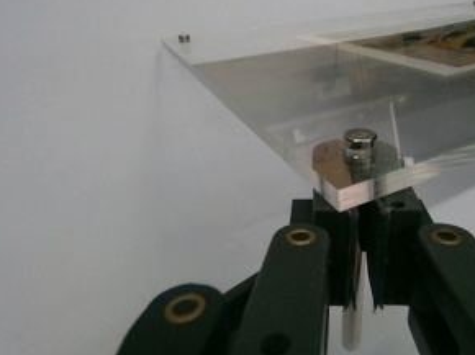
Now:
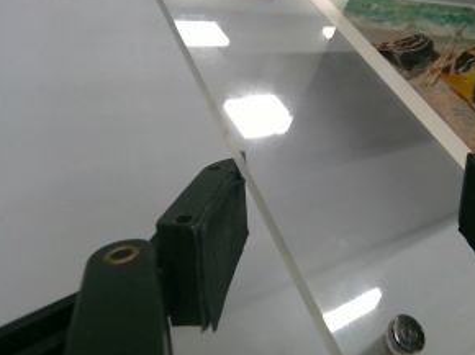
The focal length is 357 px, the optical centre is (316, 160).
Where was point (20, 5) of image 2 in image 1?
[102, 73]
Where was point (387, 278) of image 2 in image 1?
hidden
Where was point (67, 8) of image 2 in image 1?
[131, 69]
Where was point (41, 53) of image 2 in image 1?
[115, 99]
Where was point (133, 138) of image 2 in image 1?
[177, 142]
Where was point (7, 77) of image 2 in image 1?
[94, 117]
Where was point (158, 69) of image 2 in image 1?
[194, 95]
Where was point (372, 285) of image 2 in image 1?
hidden
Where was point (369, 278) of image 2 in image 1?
hidden
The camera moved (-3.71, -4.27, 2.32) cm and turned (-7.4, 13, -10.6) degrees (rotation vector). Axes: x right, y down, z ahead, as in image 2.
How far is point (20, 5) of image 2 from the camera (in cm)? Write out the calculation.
Same point in image 1: (102, 73)
Lens distortion: small
Without the rotation = (102, 73) rotated by (7.4, -13, 10.6) degrees = (-13, -57)
Parallax in y = -57 - 5 = -62 px
Pixels from centre = -57 - 160 = -217 px
Depth = (focal length * move down - pixels from centre * move ahead) / parallax = (357 * (-4.27) - (-217) * 2.32) / (-62) = (-1524.39 - (-503.44)) / (-62) = -1020.95 / (-62) = 16.5 cm
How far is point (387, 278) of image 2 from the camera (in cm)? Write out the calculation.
Same point in image 1: hidden, so can't triangulate
Depth by eye: about 16.1 cm
